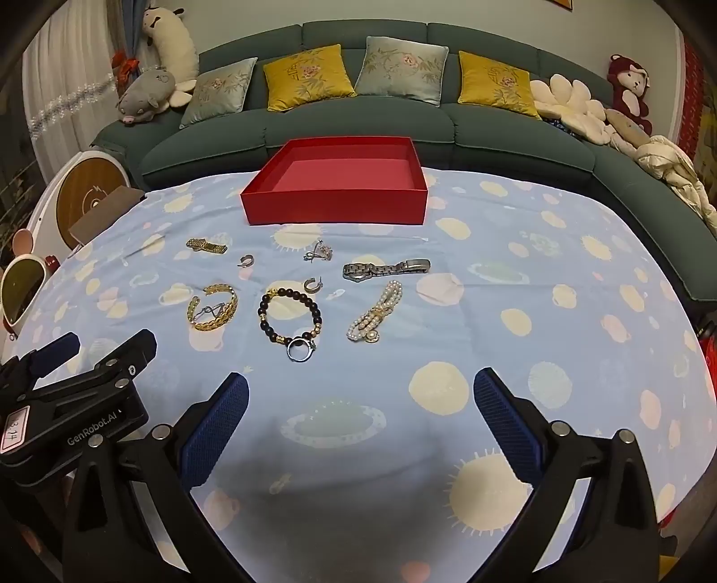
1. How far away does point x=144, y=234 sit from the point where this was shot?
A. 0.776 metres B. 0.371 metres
B
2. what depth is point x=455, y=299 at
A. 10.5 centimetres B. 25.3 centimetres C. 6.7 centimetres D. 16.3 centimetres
B
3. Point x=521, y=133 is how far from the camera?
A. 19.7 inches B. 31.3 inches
B
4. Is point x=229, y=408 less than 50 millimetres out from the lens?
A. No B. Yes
A
